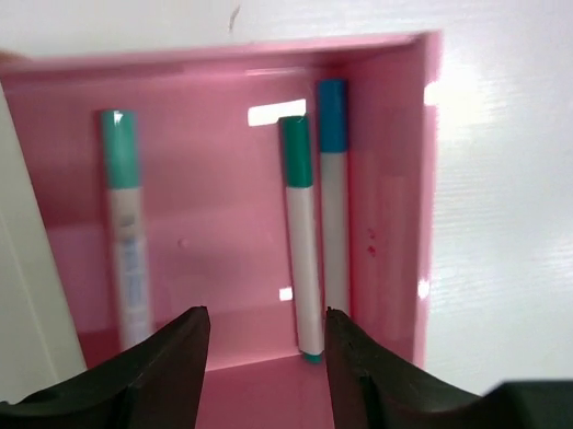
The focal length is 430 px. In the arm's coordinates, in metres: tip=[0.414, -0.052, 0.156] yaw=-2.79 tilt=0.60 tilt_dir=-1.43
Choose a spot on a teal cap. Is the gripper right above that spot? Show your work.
Teal cap: at (118, 123)
Where the gripper would land: (250, 267)
Gap right in the image ≈ -0.052 m
Gap up in the image ≈ 0.066 m
Image right, in the arm's axes = (cos(yaw), sin(yaw)) = (cos(-2.79), sin(-2.79)) = (-0.939, -0.344)
Image up, in the arm's axes = (-sin(yaw), cos(yaw)) = (0.344, -0.939)
Move = gap right × image right + gap up × image up = -0.052 × (-0.939, -0.344) + 0.066 × (0.344, -0.939) = (0.072, -0.044) m
Target = tip + move = (0.414, -0.052) + (0.072, -0.044) = (0.486, -0.096) m
Distance to move = √(0.072² + (-0.044)²) = 0.084 m
Lined up (within 0.02 m)? 0.084 ≥ 0.02, so no
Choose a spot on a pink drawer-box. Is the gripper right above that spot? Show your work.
Pink drawer-box: at (210, 166)
Where the gripper would land: (250, 267)
Gap right in the image ≈ -0.017 m
Gap up in the image ≈ 0.048 m
Image right, in the arm's axes = (cos(yaw), sin(yaw)) = (cos(-2.79), sin(-2.79)) = (-0.939, -0.344)
Image up, in the arm's axes = (-sin(yaw), cos(yaw)) = (0.344, -0.939)
Move = gap right × image right + gap up × image up = -0.017 × (-0.939, -0.344) + 0.048 × (0.344, -0.939) = (0.032, -0.039) m
Target = tip + move = (0.414, -0.052) + (0.032, -0.039) = (0.446, -0.091) m
Distance to move = √(0.032² + (-0.039)²) = 0.050 m
Lined up (within 0.02 m)? 0.050 ≥ 0.02, so no
